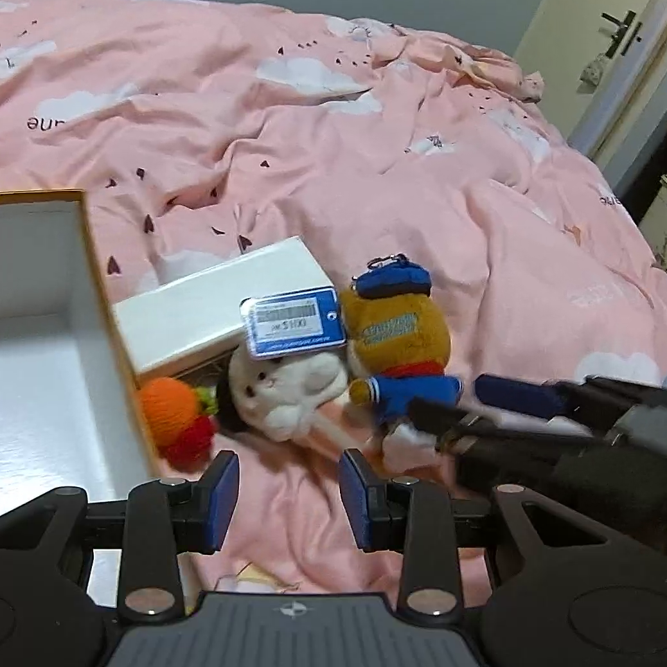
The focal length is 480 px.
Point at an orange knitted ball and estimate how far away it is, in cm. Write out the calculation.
Pixel: (167, 400)
Edges: (159, 378), (180, 433)
Apparent size = sqrt((180 - 159)**2 + (433 - 378)**2) = 59 px
Real size ~ 3.7 cm
Distance from the camera = focal length * real size / apparent size = 480 * 3.7 / 59 = 30.1 cm
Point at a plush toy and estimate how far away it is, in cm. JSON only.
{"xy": [399, 339], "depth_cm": 27.4}
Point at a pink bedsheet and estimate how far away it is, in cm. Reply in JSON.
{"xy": [213, 130], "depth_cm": 46.5}
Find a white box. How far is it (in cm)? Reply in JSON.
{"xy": [178, 325], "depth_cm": 31.6}
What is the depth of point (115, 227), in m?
0.34
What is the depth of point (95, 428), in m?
0.29
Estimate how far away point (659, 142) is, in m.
1.44
